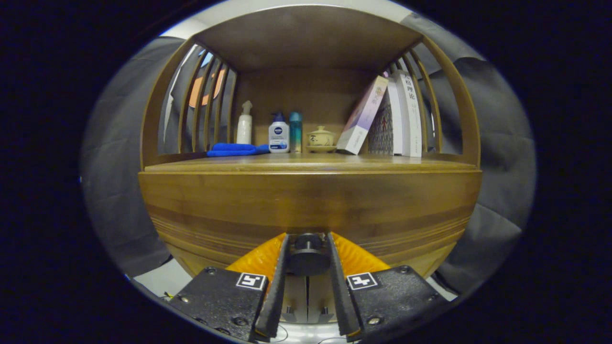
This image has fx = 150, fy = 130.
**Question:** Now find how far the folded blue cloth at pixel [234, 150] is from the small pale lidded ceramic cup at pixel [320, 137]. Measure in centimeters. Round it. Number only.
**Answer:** 22

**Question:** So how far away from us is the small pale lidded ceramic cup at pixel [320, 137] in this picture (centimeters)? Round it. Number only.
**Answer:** 39

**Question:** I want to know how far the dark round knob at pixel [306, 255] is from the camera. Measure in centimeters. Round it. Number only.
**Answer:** 10

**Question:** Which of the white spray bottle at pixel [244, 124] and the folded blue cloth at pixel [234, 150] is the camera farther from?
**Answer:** white spray bottle

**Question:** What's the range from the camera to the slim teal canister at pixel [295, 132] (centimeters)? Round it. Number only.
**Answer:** 44

